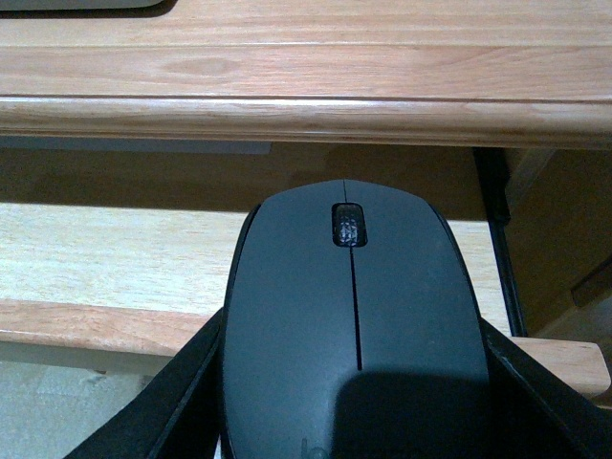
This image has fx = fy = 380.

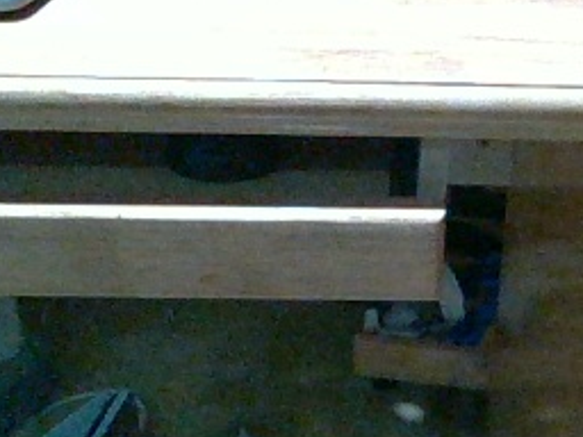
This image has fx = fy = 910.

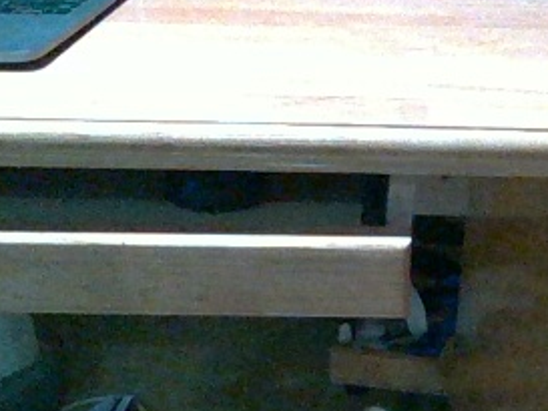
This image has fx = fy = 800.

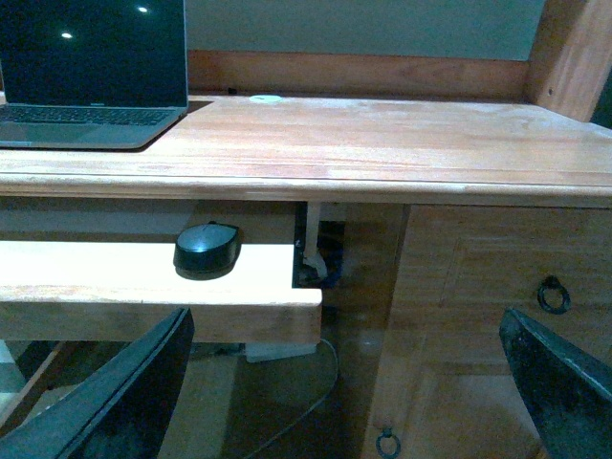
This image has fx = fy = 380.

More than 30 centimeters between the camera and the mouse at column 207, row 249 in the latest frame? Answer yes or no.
Yes

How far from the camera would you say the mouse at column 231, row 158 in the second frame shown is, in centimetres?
40.1 centimeters, roughly.

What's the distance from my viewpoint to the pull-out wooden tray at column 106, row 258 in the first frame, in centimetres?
I'd say 22.3 centimeters.

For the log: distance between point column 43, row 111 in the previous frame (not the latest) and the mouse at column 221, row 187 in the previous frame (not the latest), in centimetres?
Estimated: 10.1 centimeters.

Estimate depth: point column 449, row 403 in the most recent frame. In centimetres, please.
I'd estimate 60.1 centimeters.

